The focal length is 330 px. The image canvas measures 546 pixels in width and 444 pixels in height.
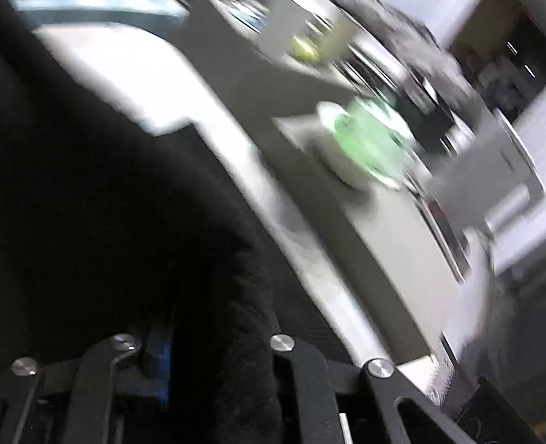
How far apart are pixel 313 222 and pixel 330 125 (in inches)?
6.12

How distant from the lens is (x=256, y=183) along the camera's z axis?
0.50 meters

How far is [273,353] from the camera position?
86 millimetres

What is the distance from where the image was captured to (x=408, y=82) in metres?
0.57

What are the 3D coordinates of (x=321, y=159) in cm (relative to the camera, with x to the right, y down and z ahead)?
(7.7, -9.5, 49.9)

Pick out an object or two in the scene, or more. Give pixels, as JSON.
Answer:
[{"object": "black knit garment", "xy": [29, 191]}]

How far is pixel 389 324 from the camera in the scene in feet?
1.51

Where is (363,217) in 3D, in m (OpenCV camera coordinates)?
(0.137, -0.005, 0.481)

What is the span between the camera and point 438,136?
598 millimetres

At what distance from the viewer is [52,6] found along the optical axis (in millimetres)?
596

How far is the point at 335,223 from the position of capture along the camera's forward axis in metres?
0.50

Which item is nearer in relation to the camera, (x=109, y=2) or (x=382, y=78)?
(x=109, y=2)

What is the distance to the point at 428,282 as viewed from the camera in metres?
0.49

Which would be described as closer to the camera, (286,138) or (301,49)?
(286,138)

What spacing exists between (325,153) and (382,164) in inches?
4.08

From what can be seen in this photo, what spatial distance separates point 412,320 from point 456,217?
1.118 feet

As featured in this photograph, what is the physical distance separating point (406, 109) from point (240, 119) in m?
0.37

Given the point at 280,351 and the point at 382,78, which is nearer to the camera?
the point at 280,351
